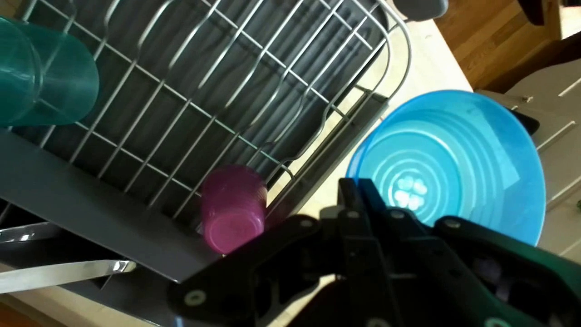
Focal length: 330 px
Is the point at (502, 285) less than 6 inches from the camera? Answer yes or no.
Yes.
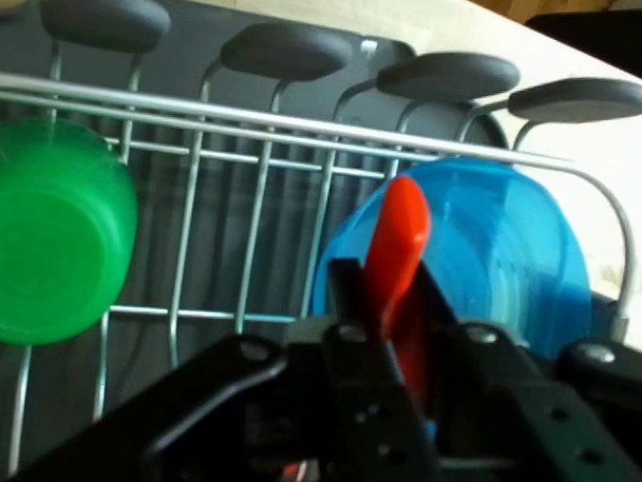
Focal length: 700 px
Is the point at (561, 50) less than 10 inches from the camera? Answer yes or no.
No.
